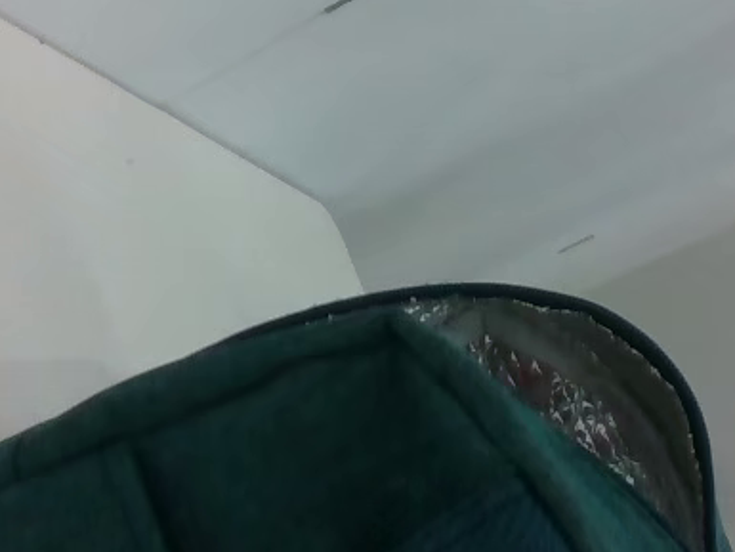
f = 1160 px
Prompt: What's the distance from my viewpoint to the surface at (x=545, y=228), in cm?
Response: The depth is 116.9 cm.

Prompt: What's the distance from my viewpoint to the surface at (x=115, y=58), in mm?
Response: The camera is 549 mm from the surface at (x=115, y=58).

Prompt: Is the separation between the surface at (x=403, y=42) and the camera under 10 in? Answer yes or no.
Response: no

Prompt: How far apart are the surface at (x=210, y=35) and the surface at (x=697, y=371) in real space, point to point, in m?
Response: About 1.188 m apart.

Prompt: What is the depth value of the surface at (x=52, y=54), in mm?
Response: Its depth is about 519 mm.

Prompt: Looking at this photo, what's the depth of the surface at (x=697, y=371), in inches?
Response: Its depth is about 63.0 in.

